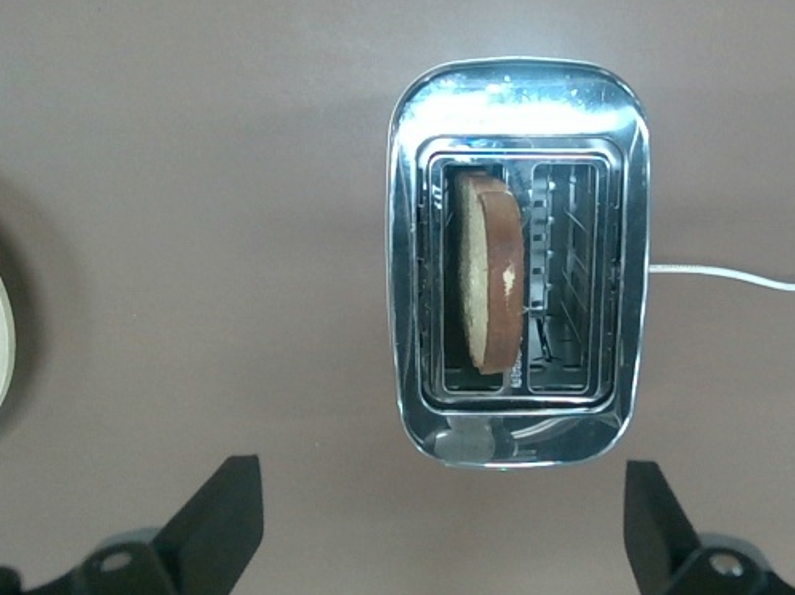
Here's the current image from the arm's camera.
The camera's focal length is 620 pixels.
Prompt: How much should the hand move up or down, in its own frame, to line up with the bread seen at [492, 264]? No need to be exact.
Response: up by 4 centimeters

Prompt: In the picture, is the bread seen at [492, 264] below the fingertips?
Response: no

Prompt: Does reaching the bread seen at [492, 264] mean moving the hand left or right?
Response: right

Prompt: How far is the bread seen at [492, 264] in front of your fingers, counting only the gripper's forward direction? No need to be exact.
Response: 15 centimeters

